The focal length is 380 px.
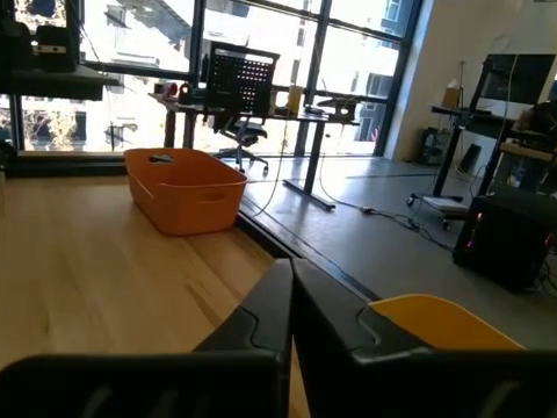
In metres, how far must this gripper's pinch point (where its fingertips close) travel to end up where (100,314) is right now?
0.30

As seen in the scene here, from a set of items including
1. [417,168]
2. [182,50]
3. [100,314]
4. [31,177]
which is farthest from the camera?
[417,168]

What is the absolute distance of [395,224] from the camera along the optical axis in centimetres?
329.8

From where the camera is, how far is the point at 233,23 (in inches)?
148.45

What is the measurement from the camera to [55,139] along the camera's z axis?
2990 mm

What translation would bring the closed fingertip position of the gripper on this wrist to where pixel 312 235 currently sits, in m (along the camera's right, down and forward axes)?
(0.243, 0.175, 2.694)

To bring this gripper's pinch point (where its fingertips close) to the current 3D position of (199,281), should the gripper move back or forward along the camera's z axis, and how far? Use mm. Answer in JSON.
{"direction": "forward", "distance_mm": 317}

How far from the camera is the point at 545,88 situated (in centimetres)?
293.1

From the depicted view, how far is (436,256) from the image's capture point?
9.181 ft

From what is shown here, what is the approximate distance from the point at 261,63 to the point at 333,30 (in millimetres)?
2308

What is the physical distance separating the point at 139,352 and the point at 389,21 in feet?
17.53

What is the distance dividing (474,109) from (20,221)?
11.257 ft

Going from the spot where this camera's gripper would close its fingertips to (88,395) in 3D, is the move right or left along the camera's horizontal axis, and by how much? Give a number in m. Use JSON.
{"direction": "left", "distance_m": 0.023}

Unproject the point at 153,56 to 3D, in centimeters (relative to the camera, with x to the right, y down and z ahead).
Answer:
(-114.1, -138.9, 336.6)

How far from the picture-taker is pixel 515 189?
274.1 cm

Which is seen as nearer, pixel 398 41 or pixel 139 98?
pixel 139 98

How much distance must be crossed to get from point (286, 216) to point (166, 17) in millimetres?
2096

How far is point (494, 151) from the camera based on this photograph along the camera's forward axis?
3179 mm

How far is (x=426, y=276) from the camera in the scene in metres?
2.47

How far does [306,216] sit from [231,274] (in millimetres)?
2693

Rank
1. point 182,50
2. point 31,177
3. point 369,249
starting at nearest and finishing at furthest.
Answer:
point 31,177 → point 369,249 → point 182,50

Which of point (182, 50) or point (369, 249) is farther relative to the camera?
point (182, 50)

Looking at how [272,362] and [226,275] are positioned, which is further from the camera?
[226,275]

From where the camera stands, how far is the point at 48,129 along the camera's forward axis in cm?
293.6

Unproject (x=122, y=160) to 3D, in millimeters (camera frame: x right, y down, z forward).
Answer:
(-324, -99, 762)

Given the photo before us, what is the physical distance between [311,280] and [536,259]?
2831 millimetres

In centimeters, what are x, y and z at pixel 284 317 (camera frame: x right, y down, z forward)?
(0.1, 2.0, 7.1)
